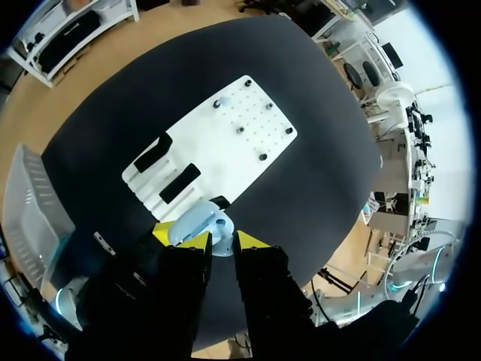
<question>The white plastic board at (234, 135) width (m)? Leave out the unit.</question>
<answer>0.160</answer>
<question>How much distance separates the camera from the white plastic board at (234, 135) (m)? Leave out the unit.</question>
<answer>0.264</answer>
